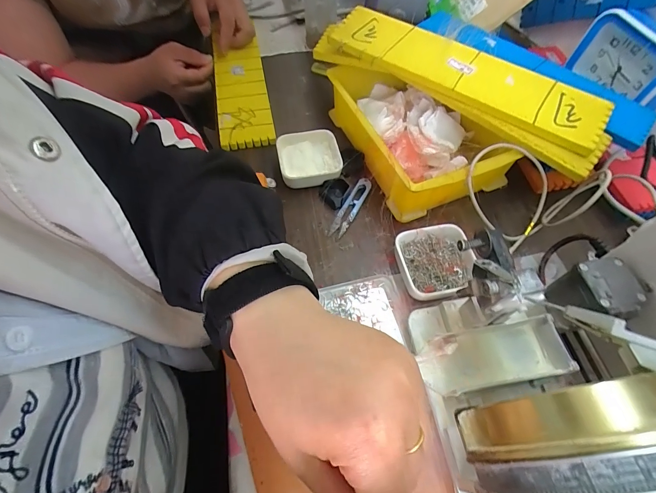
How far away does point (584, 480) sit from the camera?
0.441ft

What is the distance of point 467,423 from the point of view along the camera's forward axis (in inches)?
7.71

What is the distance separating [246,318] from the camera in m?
0.186

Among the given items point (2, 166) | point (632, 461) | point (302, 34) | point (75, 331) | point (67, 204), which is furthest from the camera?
point (302, 34)

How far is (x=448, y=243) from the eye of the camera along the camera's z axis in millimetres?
392

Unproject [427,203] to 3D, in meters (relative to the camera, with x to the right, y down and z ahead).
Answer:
(0.125, -0.055, 0.420)

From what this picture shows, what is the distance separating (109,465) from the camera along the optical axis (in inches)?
8.57

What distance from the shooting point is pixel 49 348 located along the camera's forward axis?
7.62 inches

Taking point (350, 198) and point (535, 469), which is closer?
point (535, 469)

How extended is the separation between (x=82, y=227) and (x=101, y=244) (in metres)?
0.018

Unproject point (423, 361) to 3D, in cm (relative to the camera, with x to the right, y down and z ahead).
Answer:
(9.1, 10.8, 31.5)

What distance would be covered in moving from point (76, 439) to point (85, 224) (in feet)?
0.421

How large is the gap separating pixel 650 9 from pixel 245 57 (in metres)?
0.596

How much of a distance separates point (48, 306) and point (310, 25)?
0.634m

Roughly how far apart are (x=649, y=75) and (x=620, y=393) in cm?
50.5

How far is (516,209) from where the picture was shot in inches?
17.22

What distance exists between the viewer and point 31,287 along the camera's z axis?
0.617ft

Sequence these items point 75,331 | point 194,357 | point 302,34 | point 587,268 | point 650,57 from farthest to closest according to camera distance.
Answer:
1. point 302,34
2. point 650,57
3. point 194,357
4. point 587,268
5. point 75,331

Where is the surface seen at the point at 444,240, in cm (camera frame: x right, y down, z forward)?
(13.8, -0.7, 39.3)

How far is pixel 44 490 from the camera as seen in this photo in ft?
0.596

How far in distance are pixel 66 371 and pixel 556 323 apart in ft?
1.250

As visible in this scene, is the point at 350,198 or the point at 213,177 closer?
the point at 213,177

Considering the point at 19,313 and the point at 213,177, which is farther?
the point at 213,177
